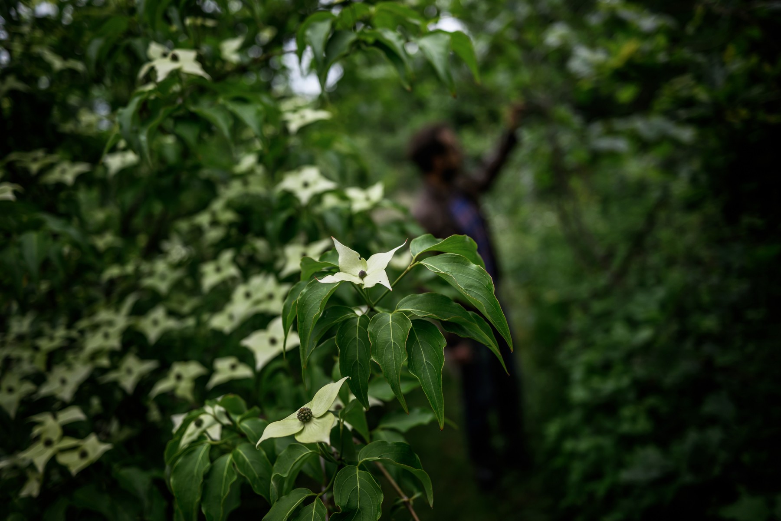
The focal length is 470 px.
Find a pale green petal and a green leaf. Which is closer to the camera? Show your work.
Pale green petal: at (83, 454), depth ~ 46.1 cm
Green leaf: at (428, 363), depth ~ 33.8 cm
Comparison: 33.8 < 46.1
Answer: green leaf
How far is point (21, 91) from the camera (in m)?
0.574
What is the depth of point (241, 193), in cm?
65.5
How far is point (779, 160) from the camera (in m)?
0.632
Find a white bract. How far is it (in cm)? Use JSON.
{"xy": [314, 422], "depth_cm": 35.4}
